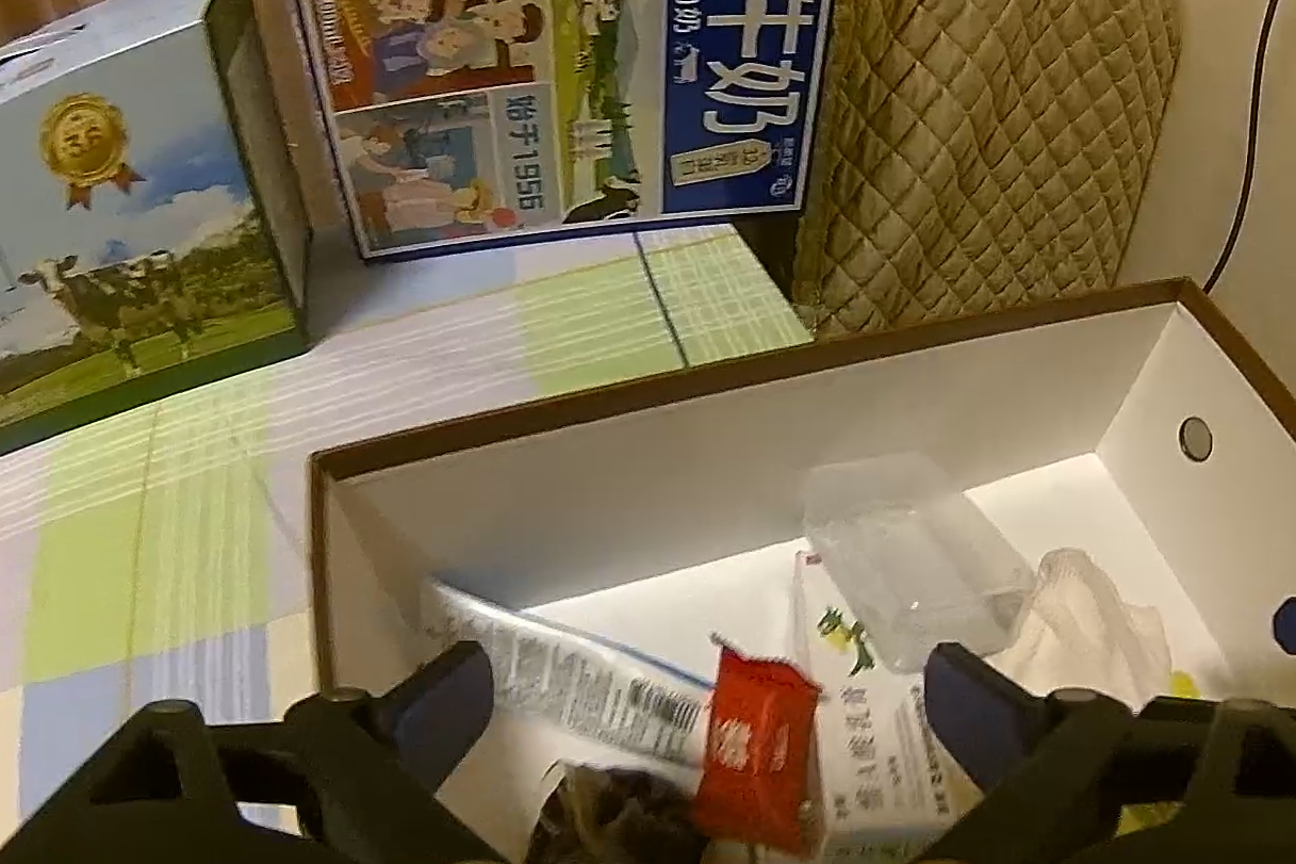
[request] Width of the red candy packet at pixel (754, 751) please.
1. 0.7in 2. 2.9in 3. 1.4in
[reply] 3
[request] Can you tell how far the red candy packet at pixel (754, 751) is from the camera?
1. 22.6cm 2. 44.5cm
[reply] 1
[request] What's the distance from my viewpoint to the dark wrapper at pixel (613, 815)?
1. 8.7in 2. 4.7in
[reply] 1
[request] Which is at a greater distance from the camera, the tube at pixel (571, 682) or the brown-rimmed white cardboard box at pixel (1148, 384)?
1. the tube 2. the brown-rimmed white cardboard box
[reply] 2
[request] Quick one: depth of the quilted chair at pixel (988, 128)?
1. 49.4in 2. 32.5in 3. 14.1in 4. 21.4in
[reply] 4
